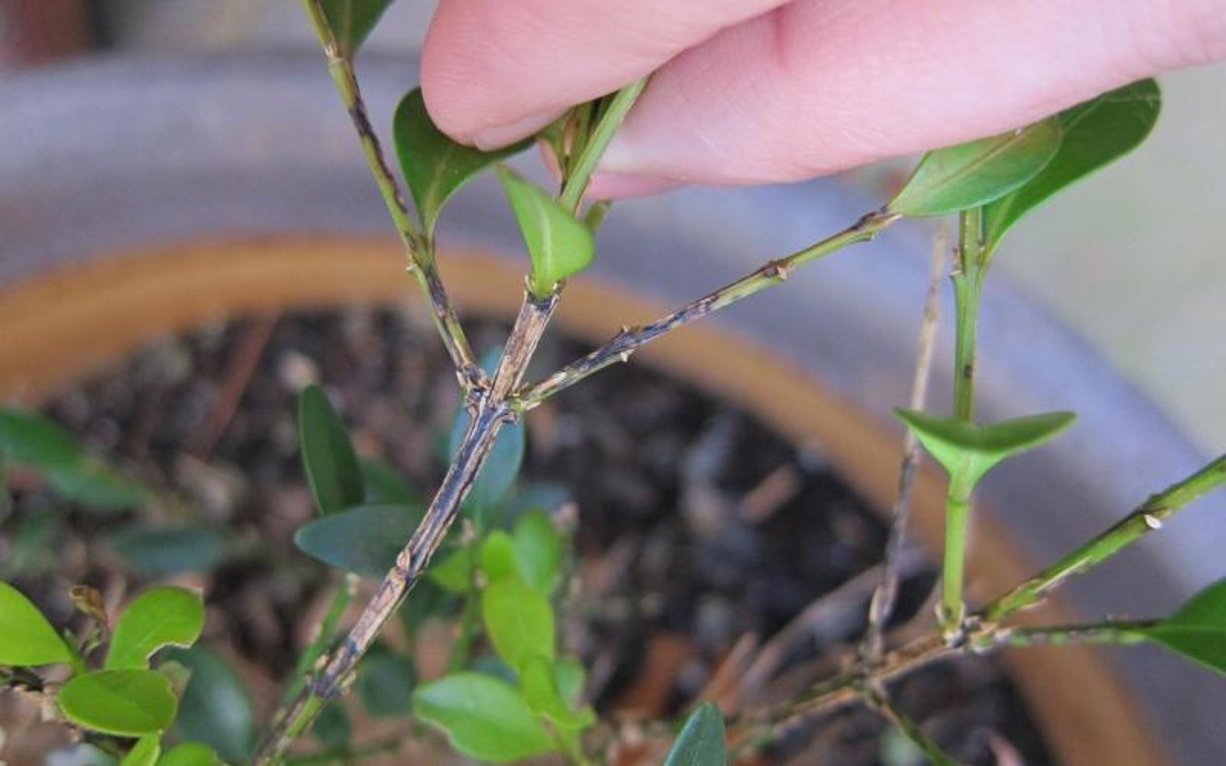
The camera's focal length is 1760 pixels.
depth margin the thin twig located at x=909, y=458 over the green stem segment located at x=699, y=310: 3 cm
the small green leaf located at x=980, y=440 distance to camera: 16 cm
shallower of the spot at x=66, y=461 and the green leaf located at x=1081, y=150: the green leaf located at x=1081, y=150
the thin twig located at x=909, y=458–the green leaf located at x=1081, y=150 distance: 4 cm
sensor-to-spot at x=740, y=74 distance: 20 cm
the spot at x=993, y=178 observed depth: 18 cm
